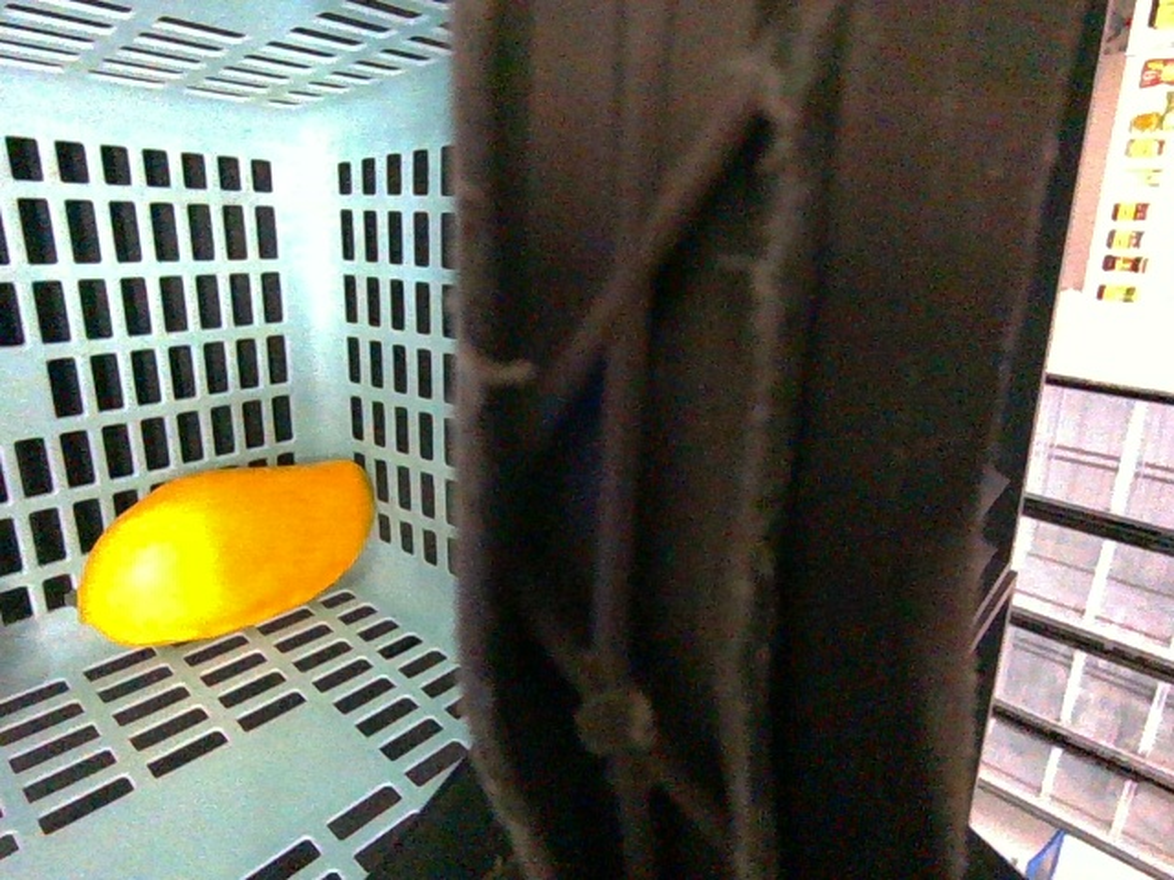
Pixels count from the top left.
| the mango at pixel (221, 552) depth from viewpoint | 276 millimetres |
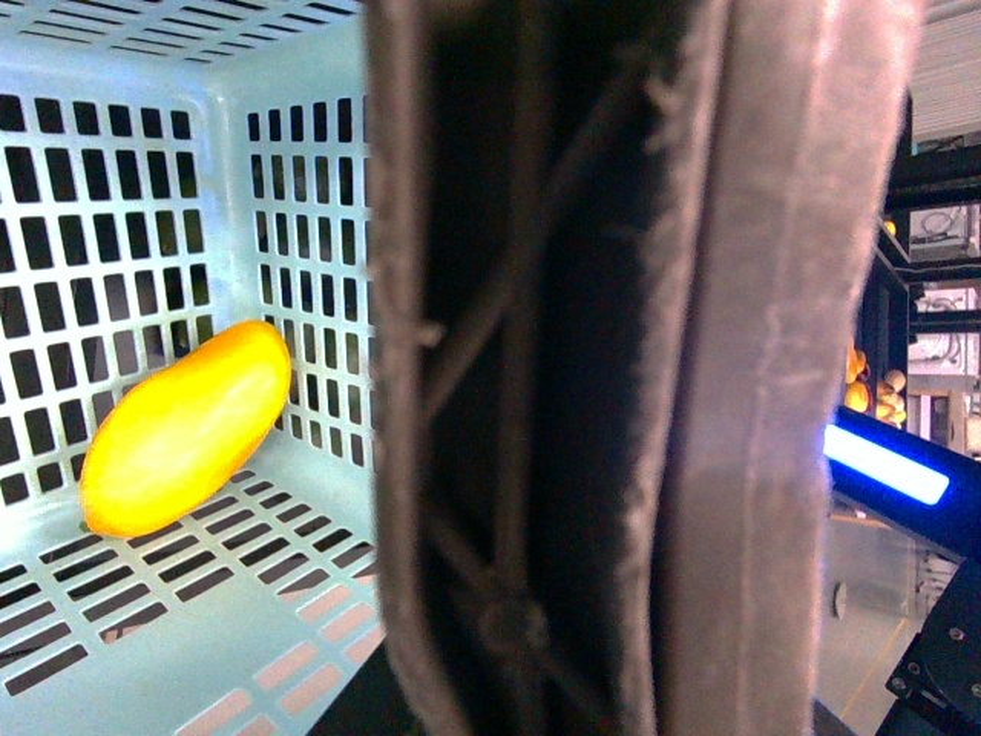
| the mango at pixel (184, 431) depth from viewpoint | 278 millimetres |
